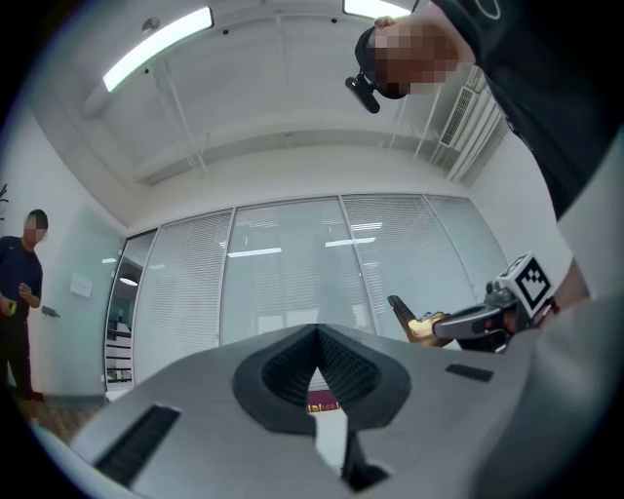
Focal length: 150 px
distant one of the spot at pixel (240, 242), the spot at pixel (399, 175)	The spot at pixel (399, 175)
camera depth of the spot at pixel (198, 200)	5.1 feet
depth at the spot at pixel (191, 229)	4.4 feet
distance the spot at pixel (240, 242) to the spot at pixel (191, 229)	2.3 feet
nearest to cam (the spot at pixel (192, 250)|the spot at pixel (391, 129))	The spot at pixel (192, 250)
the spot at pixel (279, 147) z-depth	6.4 feet
